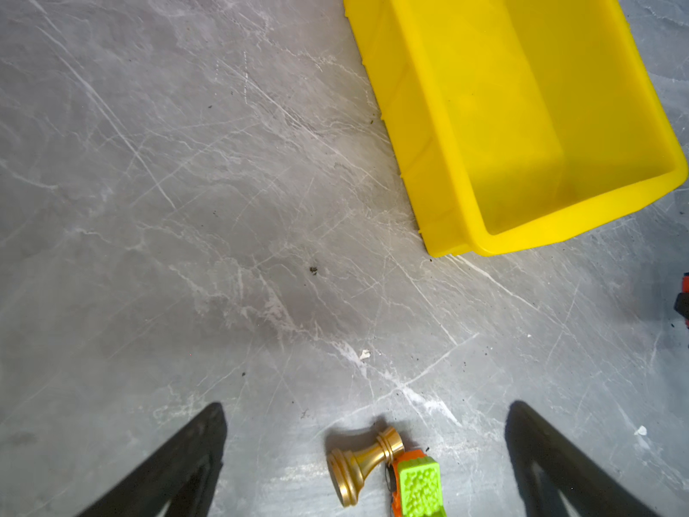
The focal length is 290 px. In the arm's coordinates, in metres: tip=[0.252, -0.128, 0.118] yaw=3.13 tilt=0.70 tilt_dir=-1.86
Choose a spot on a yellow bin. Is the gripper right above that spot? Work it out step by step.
Yellow bin: at (538, 147)
Where the gripper would land: (330, 367)
Offset right in the image ≈ 0.181 m
Offset up in the image ≈ 0.171 m
Image right, in the arm's axes = (cos(yaw), sin(yaw)) = (cos(3.13), sin(3.13)) = (-1.000, 0.012)
Image up, in the arm's axes = (-sin(yaw), cos(yaw)) = (-0.012, -1.000)
Move = offset right * image right + offset up * image up = 0.181 * (-1.000, 0.012) + 0.171 * (-0.012, -1.000) = (-0.183, -0.169) m
New position = tip + move = (0.252, -0.128) + (-0.183, -0.169) = (0.069, -0.297) m
Distance to move = sqrt((-0.183)^2 + (-0.169)^2) = 0.249 m
Lined up (within 0.02 m)? 0.249 >= 0.02, so no
